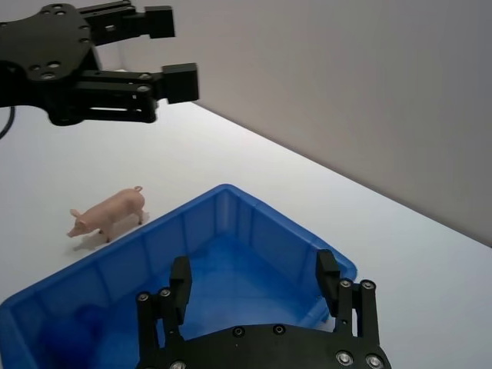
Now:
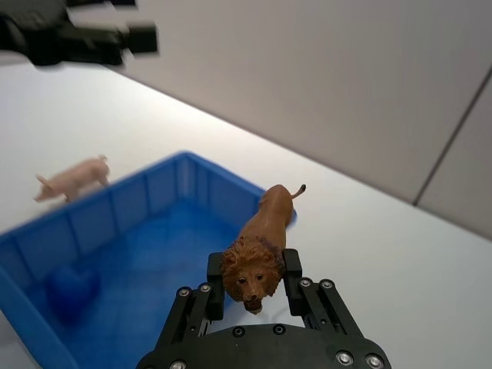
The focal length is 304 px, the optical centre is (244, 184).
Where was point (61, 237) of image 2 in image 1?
[89, 286]
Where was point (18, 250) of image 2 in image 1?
[42, 303]
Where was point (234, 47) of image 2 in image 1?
[282, 62]
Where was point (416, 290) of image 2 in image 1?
out of view
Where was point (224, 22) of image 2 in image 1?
[272, 36]
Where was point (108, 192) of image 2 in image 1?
[140, 235]
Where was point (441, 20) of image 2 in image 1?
out of view
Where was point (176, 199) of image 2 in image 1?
[215, 235]
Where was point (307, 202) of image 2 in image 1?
[364, 241]
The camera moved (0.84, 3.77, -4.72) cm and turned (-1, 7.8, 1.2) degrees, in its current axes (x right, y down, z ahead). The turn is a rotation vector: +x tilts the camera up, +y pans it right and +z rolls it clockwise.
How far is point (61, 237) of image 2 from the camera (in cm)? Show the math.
Same point in image 1: (89, 286)
Lens distortion: small
With the camera's turn undone = (89, 286) rotated by (1, -7.8, -1.2) degrees = (36, 292)
Parallax in y = 292 - 237 = 55 px
Pixels from centre = 292 - 184 = 108 px
Depth = (focal length * move down - pixels from centre * move ahead) / parallax = (304 * 3.77 - 108 * (-4.72)) / 55 = (1146.08 - (-509.76)) / 55 = 1655.84 / 55 = 30.1 cm
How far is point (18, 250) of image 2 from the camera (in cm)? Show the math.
Same point in image 1: (42, 303)
Lens distortion: small
With the camera's turn undone = (42, 303) rotated by (1, -7.8, -1.2) degrees = (-19, 315)
Parallax in y = 315 - 250 = 65 px
Pixels from centre = 315 - 184 = 131 px
Depth = (focal length * move down - pixels from centre * move ahead) / parallax = (304 * 3.77 - 131 * (-4.72)) / 65 = (1146.08 - (-618.32)) / 65 = 1764.4 / 65 = 27.1 cm
